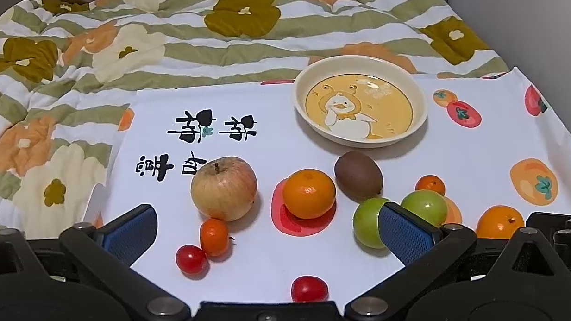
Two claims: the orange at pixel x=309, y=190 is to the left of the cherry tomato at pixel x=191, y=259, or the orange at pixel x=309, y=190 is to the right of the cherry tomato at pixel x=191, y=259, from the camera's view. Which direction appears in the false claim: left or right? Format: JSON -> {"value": "left"}
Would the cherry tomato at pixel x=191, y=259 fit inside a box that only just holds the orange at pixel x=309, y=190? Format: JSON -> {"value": "yes"}
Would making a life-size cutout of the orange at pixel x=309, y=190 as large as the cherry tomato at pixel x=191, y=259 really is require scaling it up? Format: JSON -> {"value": "no"}
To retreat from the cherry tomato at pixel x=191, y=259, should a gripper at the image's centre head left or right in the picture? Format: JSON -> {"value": "right"}
